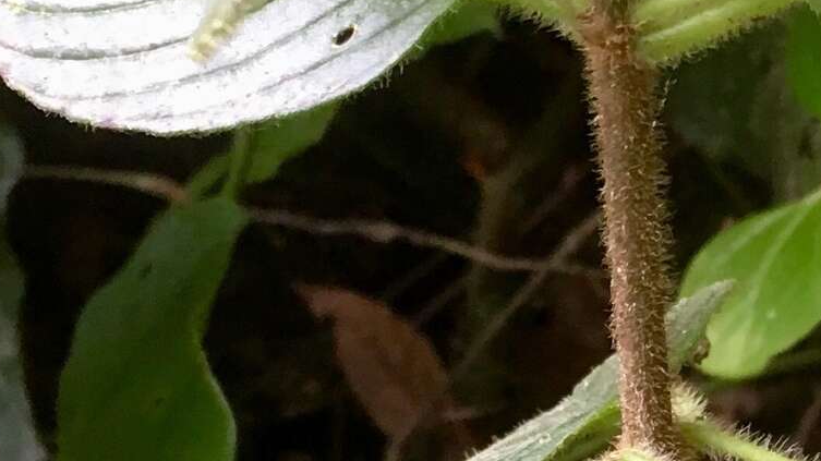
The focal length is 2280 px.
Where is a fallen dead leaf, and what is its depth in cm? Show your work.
Position in the image: (381, 361)
Endpoints: (314, 282), (430, 421)
Size in pixels = √((430 - 314)² + (421 - 282)²) = 181 px
Physical size ≈ 2.1 cm
Depth = focal length × physical size / size in pixels = 2280 × 2.1 / 181 = 26.5 cm
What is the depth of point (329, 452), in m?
0.28
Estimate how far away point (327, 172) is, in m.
0.29
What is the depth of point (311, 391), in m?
0.28
